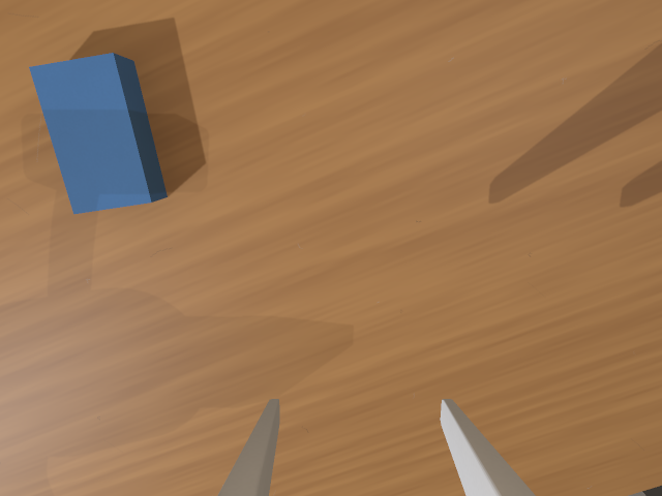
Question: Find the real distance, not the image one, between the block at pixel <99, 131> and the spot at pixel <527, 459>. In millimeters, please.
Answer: ~236 millimeters

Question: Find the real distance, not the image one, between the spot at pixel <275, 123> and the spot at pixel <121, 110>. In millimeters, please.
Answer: ~56 millimeters

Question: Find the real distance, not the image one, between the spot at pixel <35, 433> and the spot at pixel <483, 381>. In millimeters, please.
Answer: ~216 millimeters

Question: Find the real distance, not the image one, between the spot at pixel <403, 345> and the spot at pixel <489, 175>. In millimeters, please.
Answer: ~82 millimeters

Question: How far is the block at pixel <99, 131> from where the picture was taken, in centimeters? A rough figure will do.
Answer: ~15 centimeters

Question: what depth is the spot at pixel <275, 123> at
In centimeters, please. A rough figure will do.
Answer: ~17 centimeters

